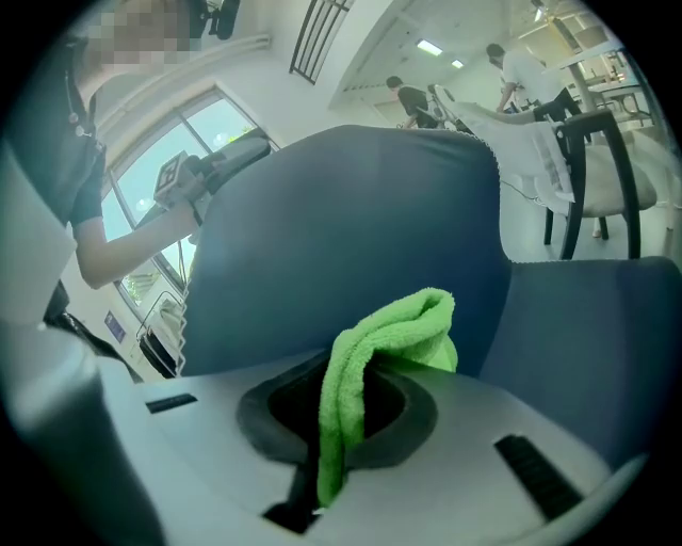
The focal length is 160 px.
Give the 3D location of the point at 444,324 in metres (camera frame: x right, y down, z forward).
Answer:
(0.063, 0.032, 0.084)

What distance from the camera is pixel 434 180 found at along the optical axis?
187mm

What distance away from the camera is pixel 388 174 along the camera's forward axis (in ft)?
0.609

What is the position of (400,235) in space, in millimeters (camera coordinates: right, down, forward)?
(74, -45, 186)

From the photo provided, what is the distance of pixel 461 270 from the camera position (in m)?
0.190

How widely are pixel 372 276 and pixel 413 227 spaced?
0.274ft

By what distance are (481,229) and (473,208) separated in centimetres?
3.4

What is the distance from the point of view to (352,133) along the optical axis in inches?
7.32

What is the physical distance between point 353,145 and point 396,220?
0.387 ft

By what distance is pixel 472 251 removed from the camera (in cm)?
19.1

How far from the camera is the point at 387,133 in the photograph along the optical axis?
0.630 feet

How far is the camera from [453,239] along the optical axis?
0.190 meters

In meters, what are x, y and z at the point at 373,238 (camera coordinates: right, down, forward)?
(0.039, -0.039, 0.180)

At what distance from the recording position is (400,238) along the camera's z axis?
18.6cm

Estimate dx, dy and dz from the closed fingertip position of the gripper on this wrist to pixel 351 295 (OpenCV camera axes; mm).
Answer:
(20, -27, 66)

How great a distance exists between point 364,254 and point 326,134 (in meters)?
0.173

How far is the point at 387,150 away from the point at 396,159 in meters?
0.019

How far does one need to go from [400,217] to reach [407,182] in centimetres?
5.1

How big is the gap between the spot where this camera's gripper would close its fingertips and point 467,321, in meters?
0.204

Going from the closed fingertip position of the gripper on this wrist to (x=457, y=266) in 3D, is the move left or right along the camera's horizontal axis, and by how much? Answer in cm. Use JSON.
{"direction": "right", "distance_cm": 16.8}

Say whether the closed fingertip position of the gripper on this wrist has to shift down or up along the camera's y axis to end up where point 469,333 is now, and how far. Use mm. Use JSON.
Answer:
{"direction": "down", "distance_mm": 35}

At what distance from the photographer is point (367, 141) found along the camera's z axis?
0.614ft
